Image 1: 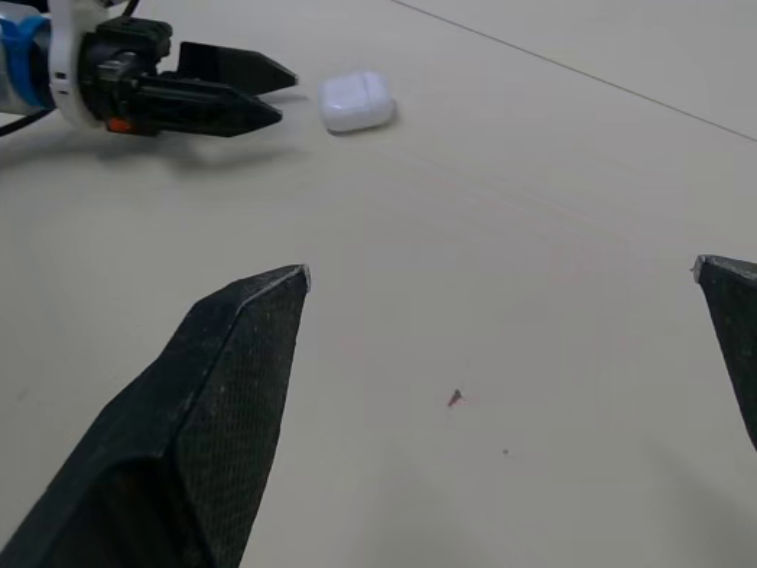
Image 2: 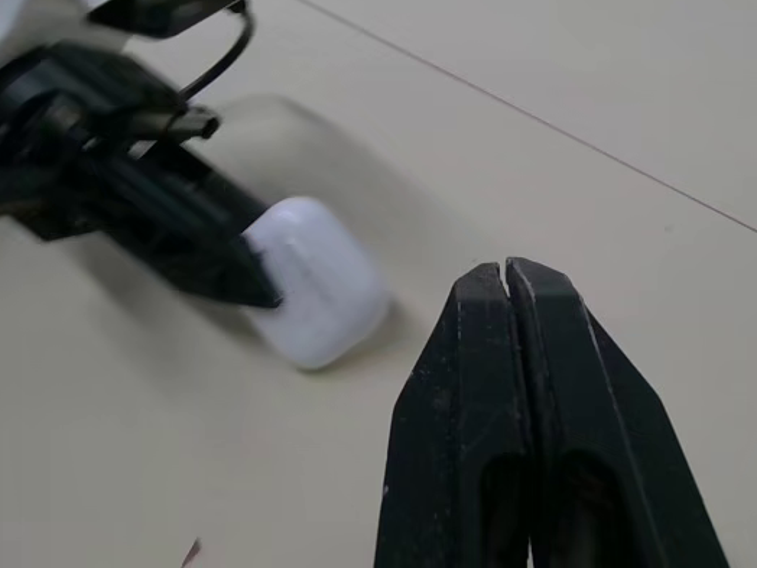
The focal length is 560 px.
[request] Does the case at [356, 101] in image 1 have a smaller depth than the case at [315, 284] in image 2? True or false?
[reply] False
